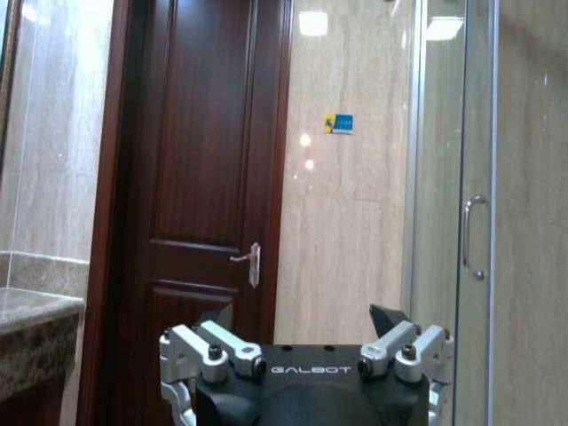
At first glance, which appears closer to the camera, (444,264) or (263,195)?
(444,264)

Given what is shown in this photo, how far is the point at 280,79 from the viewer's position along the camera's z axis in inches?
47.80

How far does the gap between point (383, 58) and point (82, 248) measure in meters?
1.42

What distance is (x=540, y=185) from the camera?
1.11m

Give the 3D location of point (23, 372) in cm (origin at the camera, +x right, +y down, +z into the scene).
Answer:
(-89.3, 39.6, 97.5)

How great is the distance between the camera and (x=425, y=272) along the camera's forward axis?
1.08 metres

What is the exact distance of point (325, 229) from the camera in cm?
116.8

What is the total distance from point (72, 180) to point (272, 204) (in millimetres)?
893

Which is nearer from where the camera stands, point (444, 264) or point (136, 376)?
point (444, 264)

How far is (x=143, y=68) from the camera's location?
1.38 m

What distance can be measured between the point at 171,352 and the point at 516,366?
1.36 metres

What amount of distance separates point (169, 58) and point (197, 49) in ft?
0.46

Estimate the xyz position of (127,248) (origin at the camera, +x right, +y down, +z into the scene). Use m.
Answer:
(-0.728, 0.106, 1.312)

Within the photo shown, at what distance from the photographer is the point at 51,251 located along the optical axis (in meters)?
1.24

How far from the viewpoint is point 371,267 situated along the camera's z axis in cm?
114.2

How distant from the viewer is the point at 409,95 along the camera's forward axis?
118.9cm

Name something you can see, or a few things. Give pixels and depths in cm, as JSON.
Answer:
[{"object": "blue sign", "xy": [336, 122], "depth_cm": 120.5}, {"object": "door", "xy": [204, 177], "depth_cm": 131.9}]
